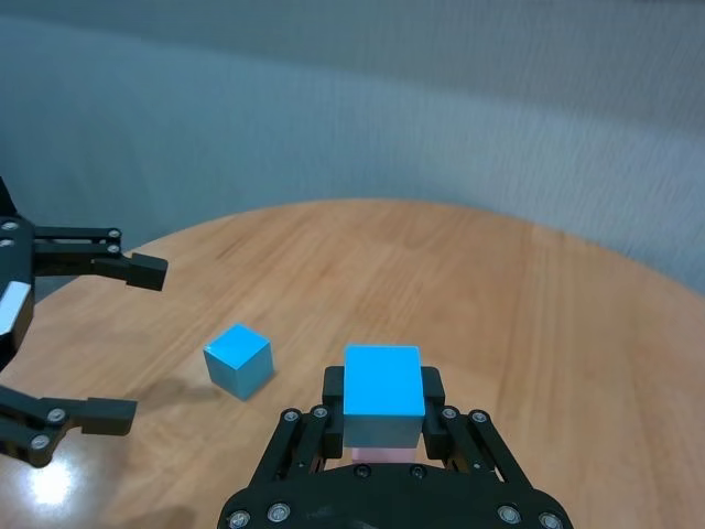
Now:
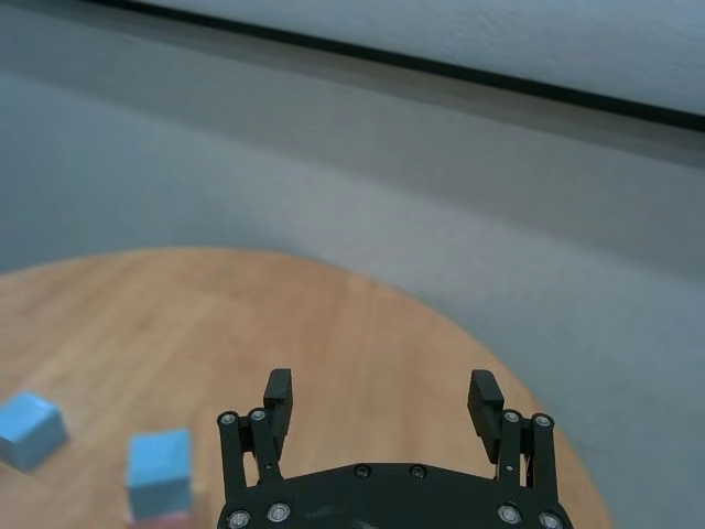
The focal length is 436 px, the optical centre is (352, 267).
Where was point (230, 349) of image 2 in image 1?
[416, 299]
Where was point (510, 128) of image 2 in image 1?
out of view
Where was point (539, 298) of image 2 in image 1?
out of view
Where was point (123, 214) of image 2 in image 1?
[287, 173]
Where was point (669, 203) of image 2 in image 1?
out of view
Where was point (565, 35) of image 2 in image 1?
out of view
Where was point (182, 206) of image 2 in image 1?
[344, 161]
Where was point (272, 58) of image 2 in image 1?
out of view
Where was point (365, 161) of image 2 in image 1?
[561, 90]
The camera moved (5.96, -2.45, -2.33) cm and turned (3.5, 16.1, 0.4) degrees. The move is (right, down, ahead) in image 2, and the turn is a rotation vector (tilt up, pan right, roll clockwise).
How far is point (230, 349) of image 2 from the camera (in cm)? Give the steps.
Same point in image 1: (416, 299)
Lens distortion: small
Without the rotation = (416, 299) rotated by (-3.5, -16.1, -0.4) degrees = (293, 326)
Disparity in x = 293 - 230 = 63 px
Pixels from centre = 293 - 352 = -59 px
Depth = (focal length * move right - pixels from centre * move ahead) / disparity = (436 * 5.96 - (-59) * (-2.33)) / 63 = (2598.56 - 137.47) / 63 = 2461.09 / 63 = 39.1 cm
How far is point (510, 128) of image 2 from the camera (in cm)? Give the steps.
Same point in image 1: out of view, so can't triangulate
Depth by eye ~ 39.7 cm
